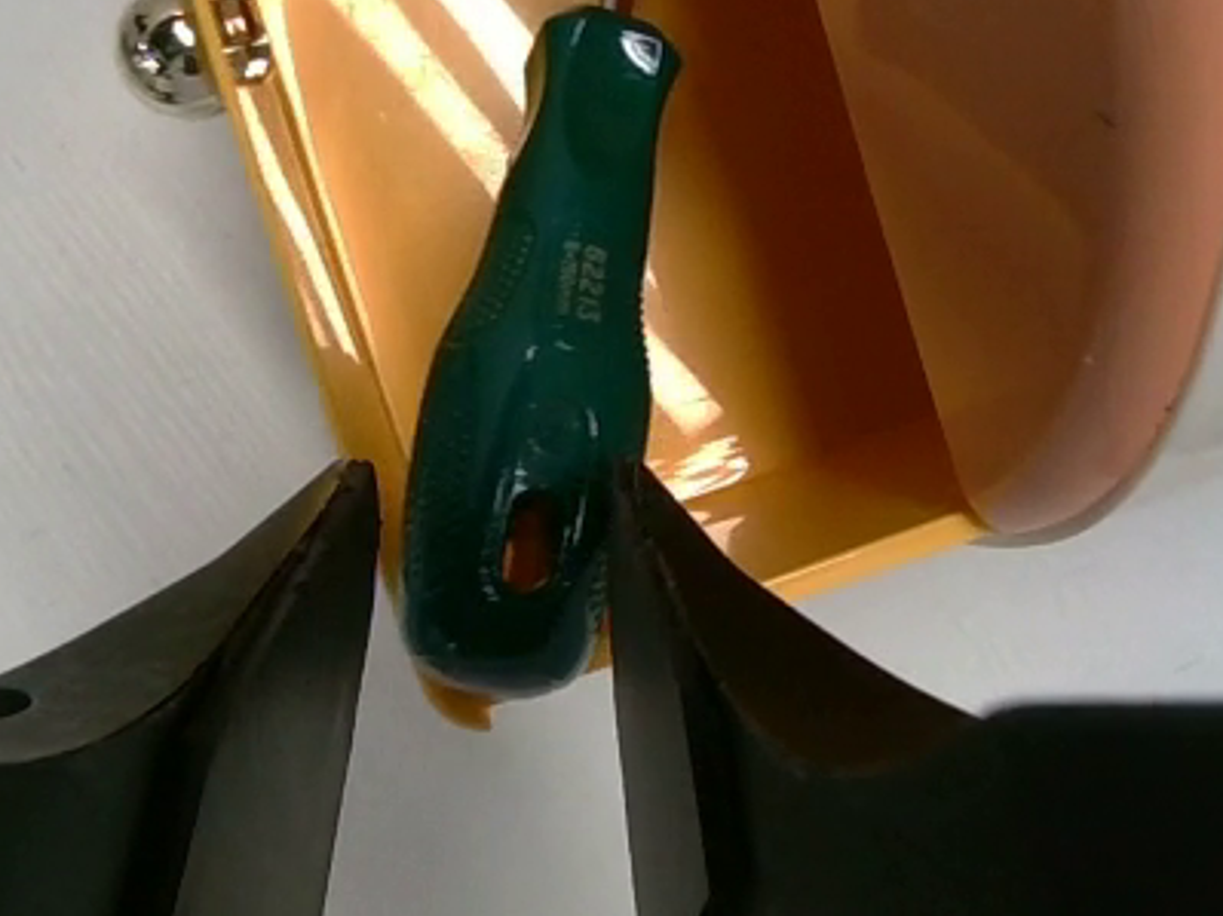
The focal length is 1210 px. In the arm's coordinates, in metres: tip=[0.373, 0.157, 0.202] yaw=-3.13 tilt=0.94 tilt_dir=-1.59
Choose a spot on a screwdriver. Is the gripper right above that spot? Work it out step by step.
Screwdriver: pixel (534, 390)
Going straight down, the gripper lands at: (489, 488)
Gap right in the image ≈ 0.005 m
Gap up in the image ≈ 0.012 m
Image right, in the arm's axes = (cos(yaw), sin(yaw)) = (cos(-3.13), sin(-3.13)) = (-1.000, -0.012)
Image up, in the arm's axes = (-sin(yaw), cos(yaw)) = (0.012, -1.000)
Move = gap right × image right + gap up × image up = 0.005 × (-1.000, -0.012) + 0.012 × (0.012, -1.000) = (-0.005, -0.012) m
Goal = tip + move = (0.373, 0.157) + (-0.005, -0.012) = (0.368, 0.145) m
Distance to move = √((-0.005)² + (-0.012)²) = 0.013 m
Lined up (within 0.02 m)? 0.013 < 0.02, so yes
